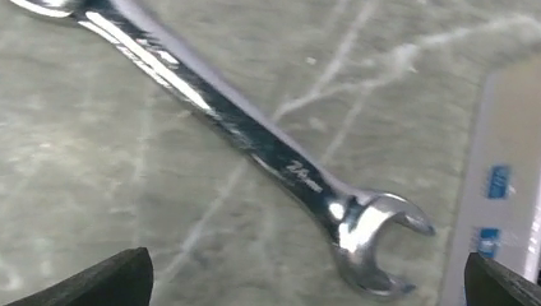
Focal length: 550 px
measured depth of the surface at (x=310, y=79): 0.254 m
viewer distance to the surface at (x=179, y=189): 0.236 m
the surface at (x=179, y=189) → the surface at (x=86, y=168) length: 0.037 m
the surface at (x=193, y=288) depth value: 0.233 m
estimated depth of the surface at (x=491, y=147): 0.252 m
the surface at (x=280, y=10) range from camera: 0.254 m
